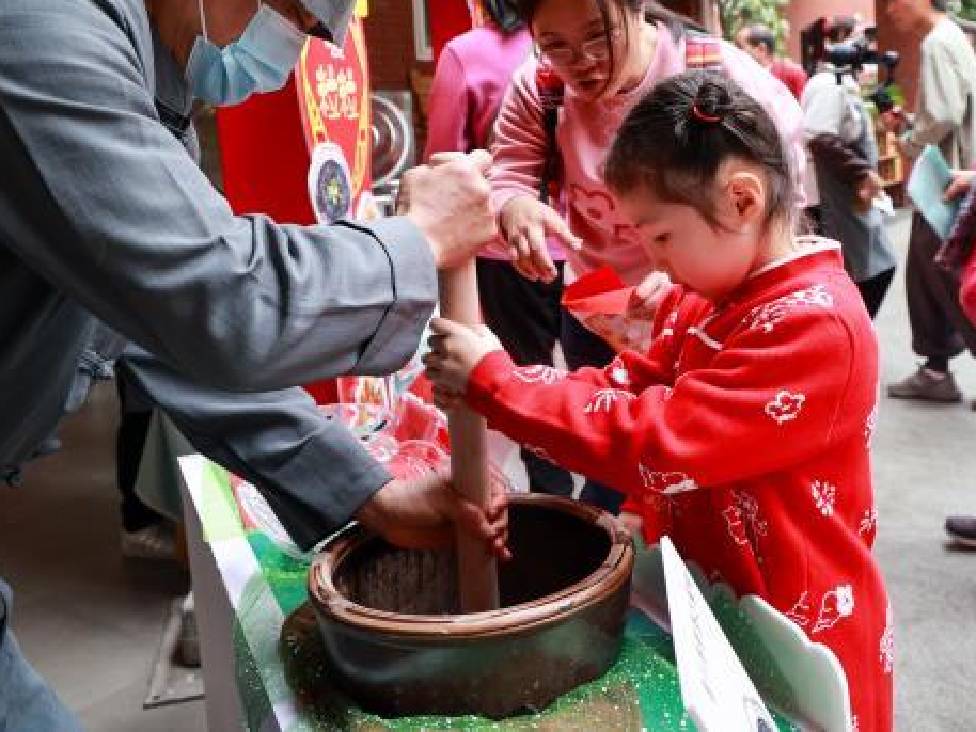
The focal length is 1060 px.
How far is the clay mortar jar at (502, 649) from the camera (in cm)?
101.3
